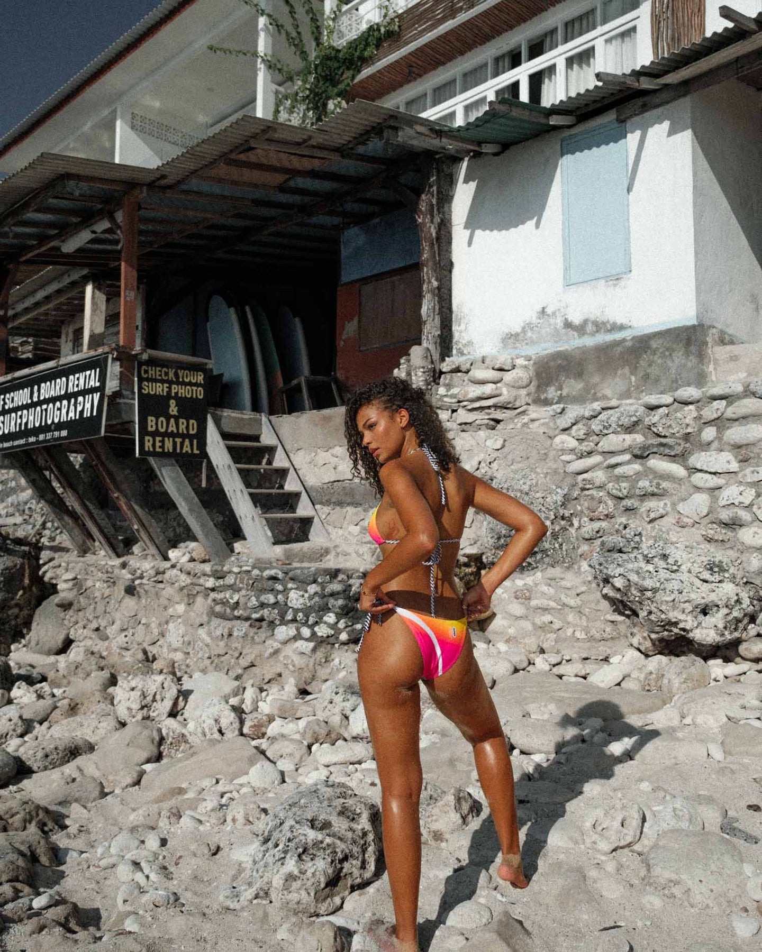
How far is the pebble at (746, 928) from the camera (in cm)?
270.9
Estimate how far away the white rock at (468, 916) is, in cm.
289.3
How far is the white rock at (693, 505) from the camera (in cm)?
582.8
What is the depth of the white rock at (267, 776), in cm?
467.6
